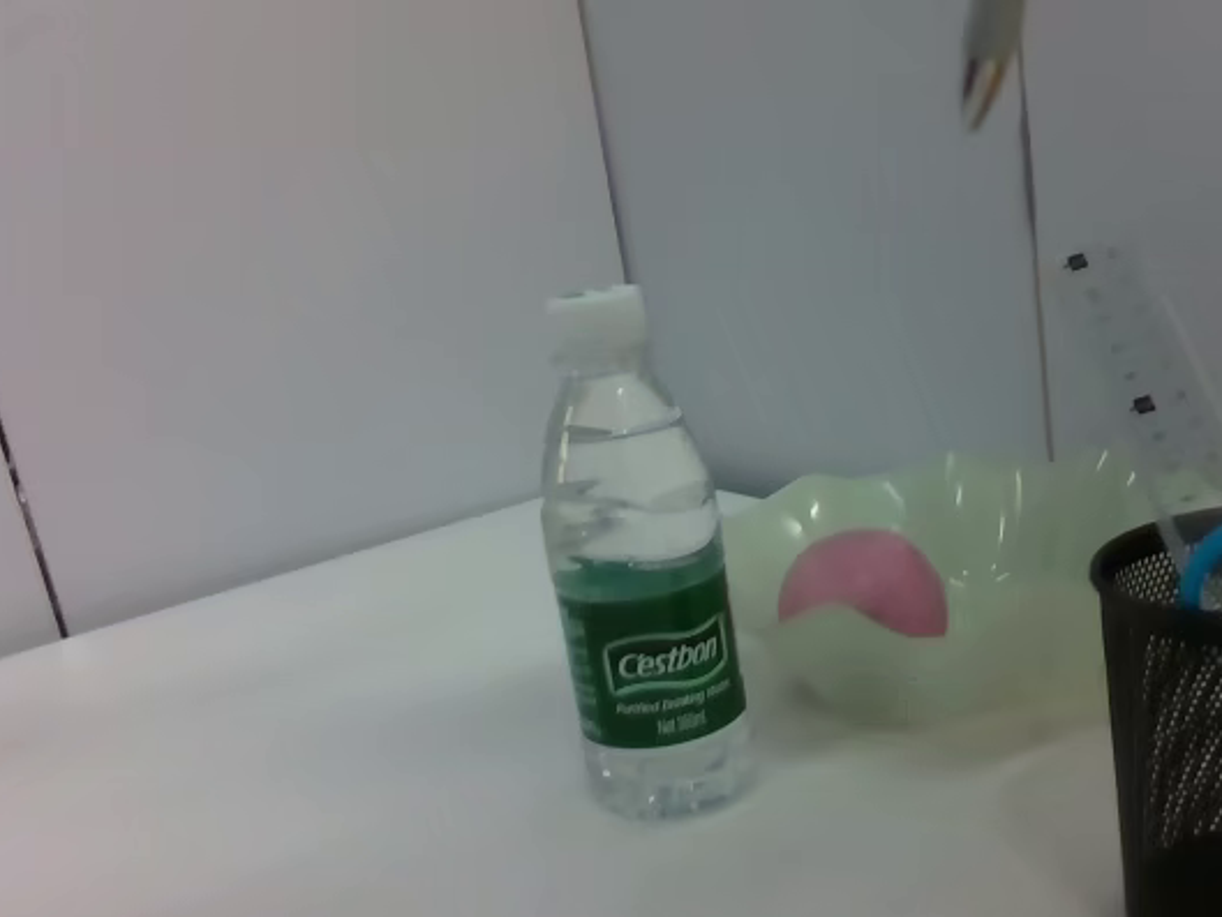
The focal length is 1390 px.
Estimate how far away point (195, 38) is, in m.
0.793
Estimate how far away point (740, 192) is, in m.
0.825
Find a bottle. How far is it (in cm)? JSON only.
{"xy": [629, 513], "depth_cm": 45.0}
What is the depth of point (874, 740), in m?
0.520
